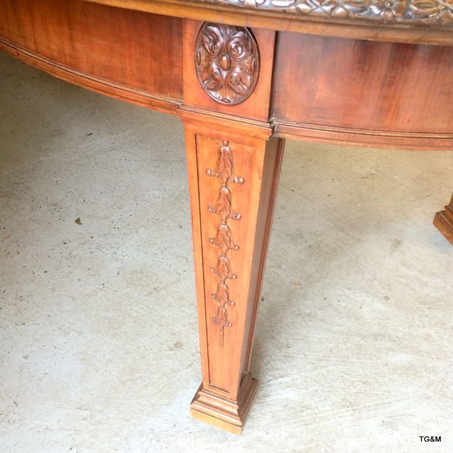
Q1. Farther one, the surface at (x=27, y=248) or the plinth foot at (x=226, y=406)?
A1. The surface at (x=27, y=248) lies farther out.

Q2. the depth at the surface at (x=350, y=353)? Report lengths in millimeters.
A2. 1583 millimeters.

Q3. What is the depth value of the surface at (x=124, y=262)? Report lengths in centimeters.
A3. About 180.5 centimeters.

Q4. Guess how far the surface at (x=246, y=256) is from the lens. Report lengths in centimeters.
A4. Maybe 113.7 centimeters.

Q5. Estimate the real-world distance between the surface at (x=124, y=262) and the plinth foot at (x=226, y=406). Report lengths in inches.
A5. It's about 20.6 inches.

